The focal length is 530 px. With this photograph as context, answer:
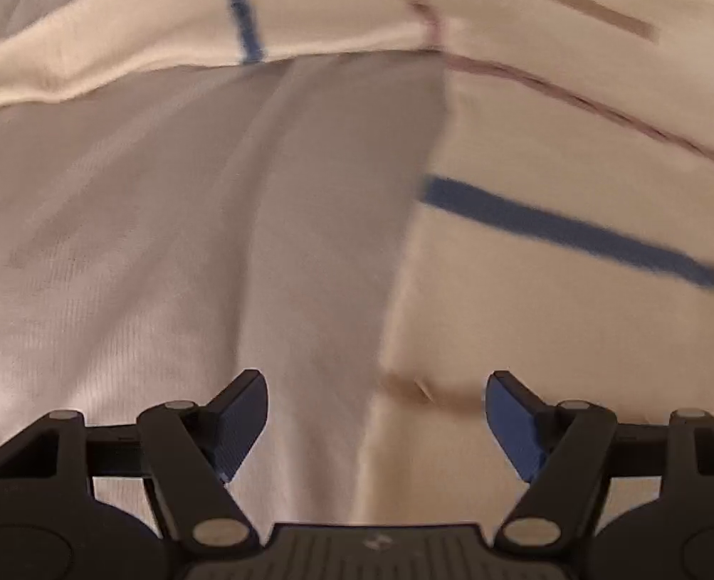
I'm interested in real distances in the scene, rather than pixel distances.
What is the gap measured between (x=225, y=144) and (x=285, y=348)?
0.440ft

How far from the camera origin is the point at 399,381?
0.28 meters

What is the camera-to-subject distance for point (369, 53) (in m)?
0.34

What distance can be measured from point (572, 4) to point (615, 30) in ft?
0.14

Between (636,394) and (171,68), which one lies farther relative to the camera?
(171,68)

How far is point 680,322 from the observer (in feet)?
0.94

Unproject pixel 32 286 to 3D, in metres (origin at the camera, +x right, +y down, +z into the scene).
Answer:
(-0.208, 0.001, 0.296)

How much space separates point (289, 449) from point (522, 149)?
0.22 m

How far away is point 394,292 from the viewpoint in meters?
0.29

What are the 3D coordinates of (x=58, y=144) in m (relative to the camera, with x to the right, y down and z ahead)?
(-0.211, -0.099, 0.321)

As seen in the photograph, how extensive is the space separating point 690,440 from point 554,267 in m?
0.22

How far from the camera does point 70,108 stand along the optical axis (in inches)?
12.96

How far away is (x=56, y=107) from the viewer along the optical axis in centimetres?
32.9

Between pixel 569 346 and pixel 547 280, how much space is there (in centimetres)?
4.0

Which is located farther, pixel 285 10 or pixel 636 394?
pixel 285 10

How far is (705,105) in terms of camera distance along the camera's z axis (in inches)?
13.53

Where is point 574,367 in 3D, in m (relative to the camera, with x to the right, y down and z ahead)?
(0.121, 0.045, 0.279)

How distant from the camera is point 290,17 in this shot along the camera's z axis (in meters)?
0.34

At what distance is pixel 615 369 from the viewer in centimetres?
28.0

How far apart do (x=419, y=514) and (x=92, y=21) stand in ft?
1.36
